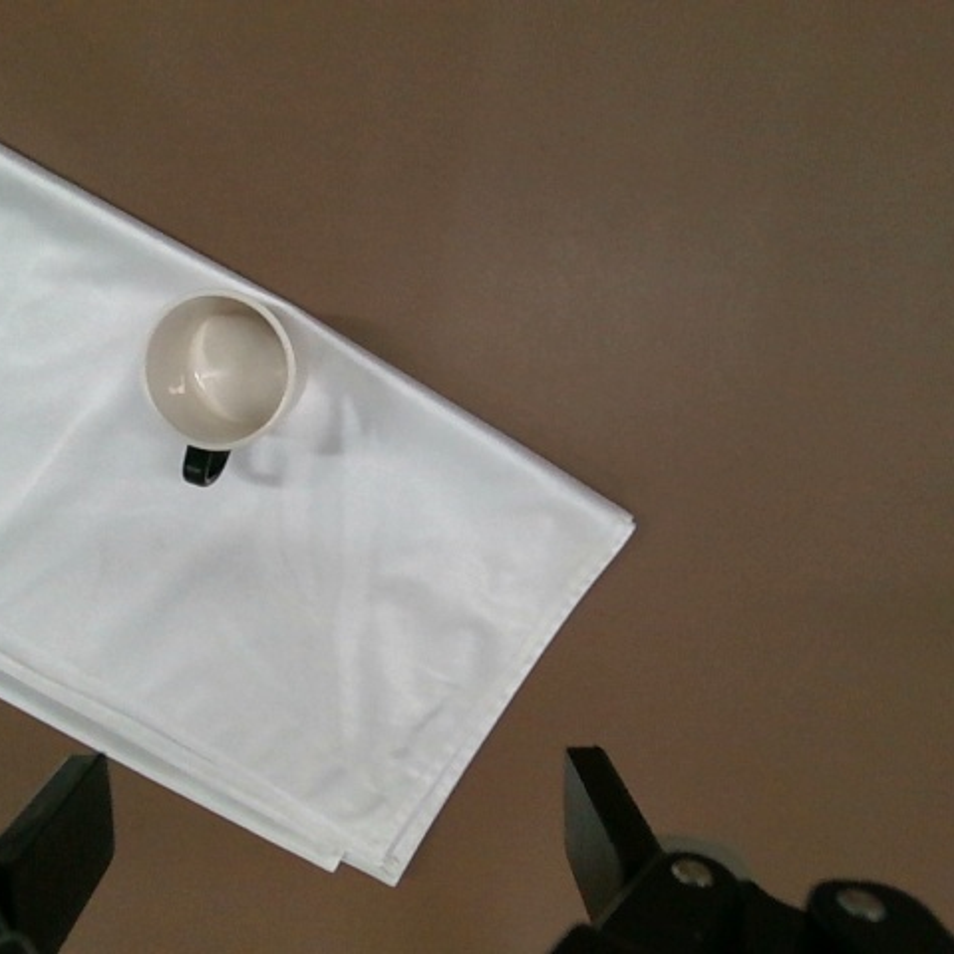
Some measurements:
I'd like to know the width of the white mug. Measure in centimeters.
~10.0 cm
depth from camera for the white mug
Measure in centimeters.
~53.5 cm
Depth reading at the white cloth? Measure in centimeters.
~55.4 cm
